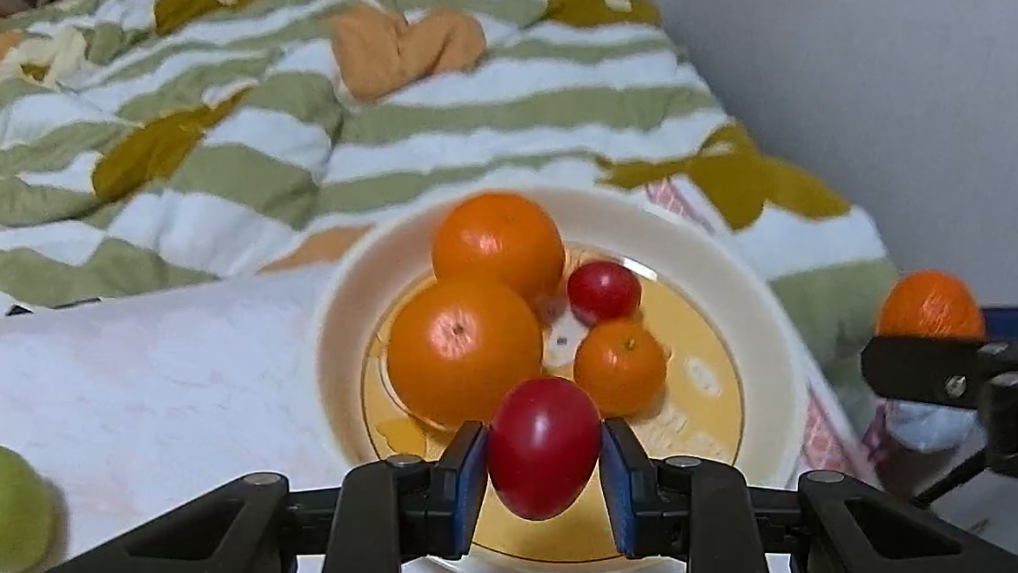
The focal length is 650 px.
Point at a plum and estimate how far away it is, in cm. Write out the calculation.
Location: (545, 447)
Endpoints: (510, 510), (573, 384)
Size in pixels = sqrt((573 - 510)^2 + (510 - 384)^2) = 141 px
True size: about 3.2 cm
Depth = focal length * true size / size in pixels = 650 * 3.2 / 141 = 14.8 cm
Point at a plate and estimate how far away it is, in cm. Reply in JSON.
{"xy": [774, 345], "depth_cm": 26.7}
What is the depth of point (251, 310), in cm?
28.5
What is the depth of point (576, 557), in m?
0.212
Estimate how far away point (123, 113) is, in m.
0.686
